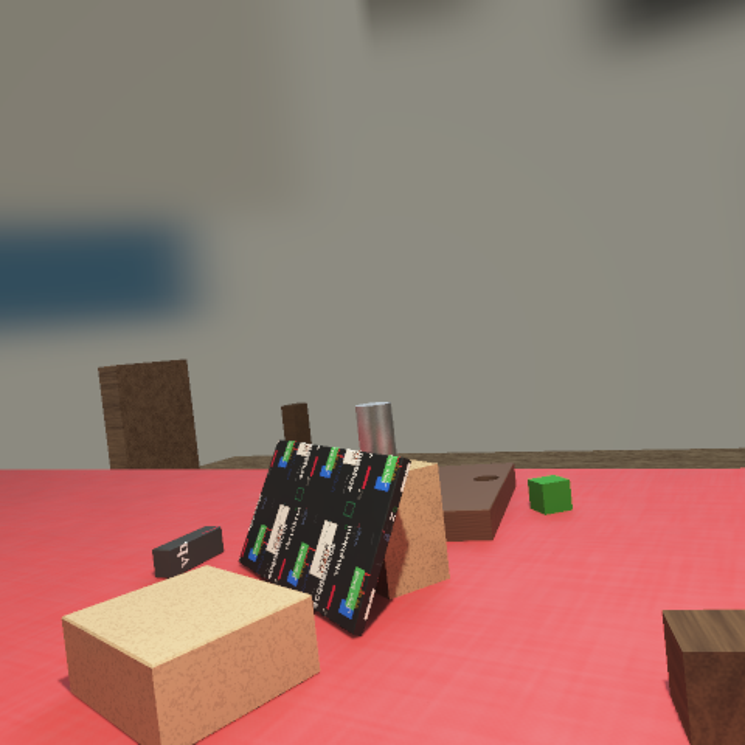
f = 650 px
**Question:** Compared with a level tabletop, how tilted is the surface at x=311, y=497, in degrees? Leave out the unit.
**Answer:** 63

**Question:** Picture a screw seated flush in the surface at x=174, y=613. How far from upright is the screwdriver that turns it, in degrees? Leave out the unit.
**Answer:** 0

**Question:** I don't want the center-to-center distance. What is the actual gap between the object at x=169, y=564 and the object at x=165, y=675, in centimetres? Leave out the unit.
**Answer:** 10

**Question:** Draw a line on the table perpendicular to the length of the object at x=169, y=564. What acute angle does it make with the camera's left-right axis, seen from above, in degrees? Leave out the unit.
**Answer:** 26

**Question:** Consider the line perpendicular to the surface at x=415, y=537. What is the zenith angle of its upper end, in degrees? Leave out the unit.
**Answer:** 90

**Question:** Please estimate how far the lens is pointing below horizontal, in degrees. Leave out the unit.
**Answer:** 2

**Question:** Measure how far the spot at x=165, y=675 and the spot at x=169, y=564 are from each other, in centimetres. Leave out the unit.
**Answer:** 20

